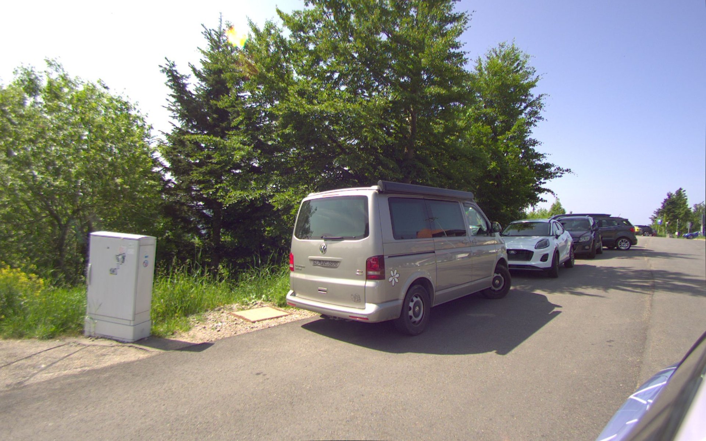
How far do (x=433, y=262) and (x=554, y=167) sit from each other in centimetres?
1639

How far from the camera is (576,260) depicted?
44.0ft

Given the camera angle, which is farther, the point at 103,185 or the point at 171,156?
the point at 171,156

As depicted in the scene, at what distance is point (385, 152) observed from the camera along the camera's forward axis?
10.3 meters

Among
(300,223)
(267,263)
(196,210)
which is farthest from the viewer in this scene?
(196,210)

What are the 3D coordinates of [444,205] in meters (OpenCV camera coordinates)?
(1.54, -0.16, 5.82)

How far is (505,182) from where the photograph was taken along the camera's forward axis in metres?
18.0

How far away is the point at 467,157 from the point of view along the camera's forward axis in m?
12.3

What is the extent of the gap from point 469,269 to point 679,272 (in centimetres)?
764

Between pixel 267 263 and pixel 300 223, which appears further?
pixel 267 263

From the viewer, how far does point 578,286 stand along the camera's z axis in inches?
320

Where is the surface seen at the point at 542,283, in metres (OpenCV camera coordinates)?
(4.57, 1.52, 8.59)

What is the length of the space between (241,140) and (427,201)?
287 inches

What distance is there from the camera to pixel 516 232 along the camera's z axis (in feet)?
38.3

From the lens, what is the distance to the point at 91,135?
9.70 metres

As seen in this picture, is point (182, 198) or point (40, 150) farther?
point (182, 198)

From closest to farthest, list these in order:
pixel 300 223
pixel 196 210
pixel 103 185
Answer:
1. pixel 300 223
2. pixel 103 185
3. pixel 196 210

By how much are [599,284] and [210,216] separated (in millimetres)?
11695

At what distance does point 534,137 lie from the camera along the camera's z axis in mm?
17126

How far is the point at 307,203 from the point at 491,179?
42.0 ft

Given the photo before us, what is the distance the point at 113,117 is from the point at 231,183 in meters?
3.43

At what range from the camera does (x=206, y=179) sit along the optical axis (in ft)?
32.9

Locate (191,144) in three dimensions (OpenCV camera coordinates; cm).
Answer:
(-492, -216, 1144)
